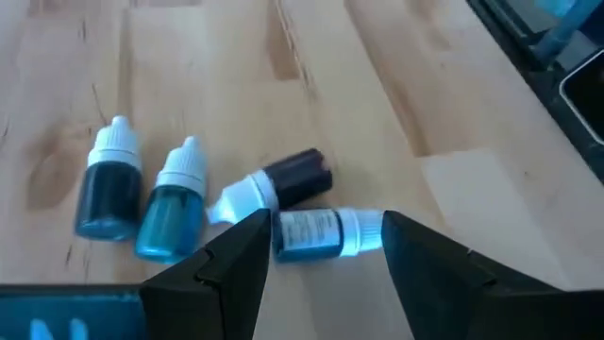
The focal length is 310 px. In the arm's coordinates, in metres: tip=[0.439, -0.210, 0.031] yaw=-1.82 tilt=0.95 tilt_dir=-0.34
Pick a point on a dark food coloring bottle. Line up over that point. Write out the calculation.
Dark food coloring bottle: pixel (109, 192)
Spot straight below the gripper: (324, 242)
Gap right in the picture ≈ -0.085 m
Gap up in the picture ≈ 0.015 m
Picture right, in the arm's axes = (cos(yaw), sin(yaw)) = (cos(-1.82), sin(-1.82)) = (-0.247, -0.969)
Picture up, in the arm's axes = (-sin(yaw), cos(yaw)) = (0.969, -0.247)
Move = gap right × picture right + gap up × picture up = -0.085 × (-0.247, -0.969) + 0.015 × (0.969, -0.247) = (0.036, 0.079) m
Goal = tip + move = (0.439, -0.210) + (0.036, 0.079) = (0.475, -0.131) m
Distance to move = √(0.036² + 0.079²) = 0.087 m
Lined up to begin with (within 0.02 m)? 0.087 ≥ 0.02, so no
